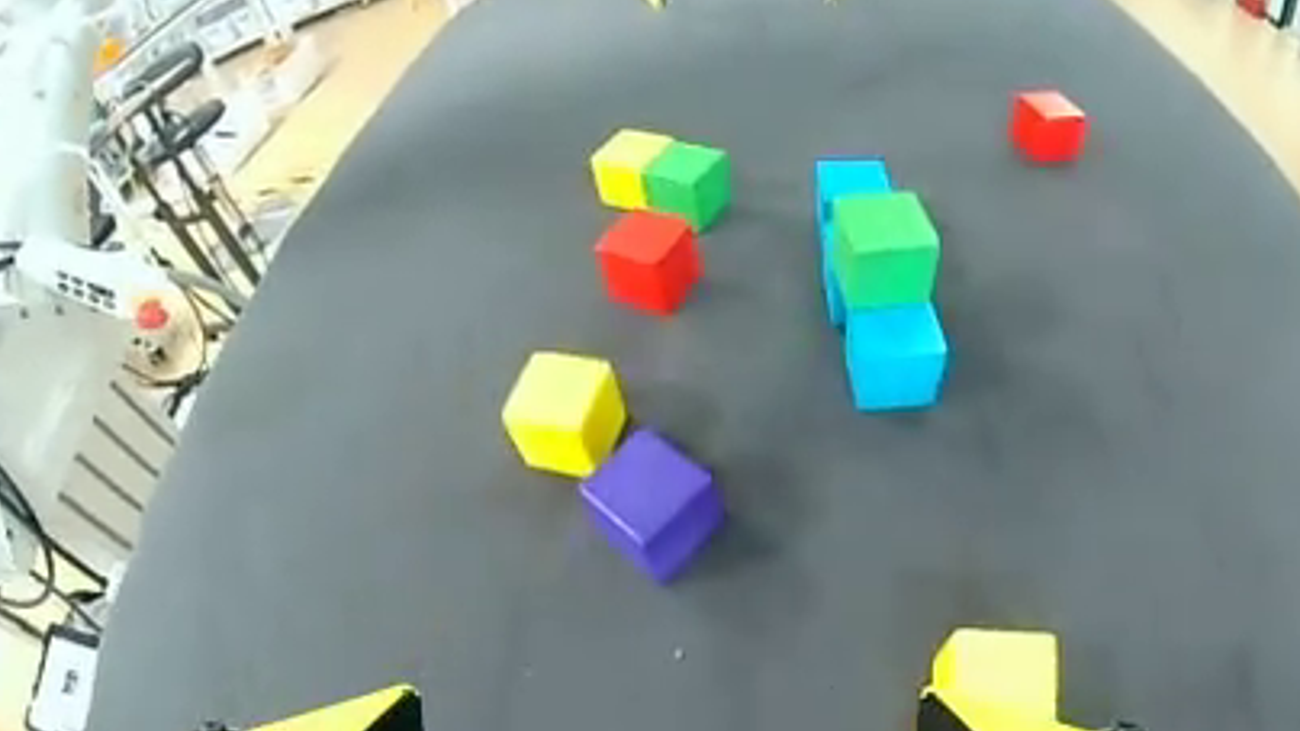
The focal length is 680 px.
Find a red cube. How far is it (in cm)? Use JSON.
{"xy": [648, 256], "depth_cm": 25.8}
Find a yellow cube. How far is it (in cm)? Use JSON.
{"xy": [561, 417], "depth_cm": 21.7}
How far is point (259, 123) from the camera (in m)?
2.307
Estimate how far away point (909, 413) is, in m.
0.239
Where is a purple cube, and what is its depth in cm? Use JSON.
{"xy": [654, 500], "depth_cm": 19.7}
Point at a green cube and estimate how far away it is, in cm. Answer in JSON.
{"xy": [883, 239], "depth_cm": 20.6}
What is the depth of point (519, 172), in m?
0.361
